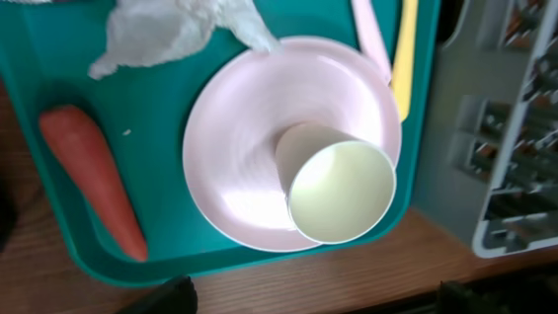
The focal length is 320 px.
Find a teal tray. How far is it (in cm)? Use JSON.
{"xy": [139, 102], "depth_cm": 23.0}
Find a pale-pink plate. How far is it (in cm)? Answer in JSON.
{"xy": [312, 83], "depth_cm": 26.0}
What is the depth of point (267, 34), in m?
0.214
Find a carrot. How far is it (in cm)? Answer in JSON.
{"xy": [71, 132], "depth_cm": 20.1}
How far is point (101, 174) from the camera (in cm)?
22.1
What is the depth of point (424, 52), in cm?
27.4
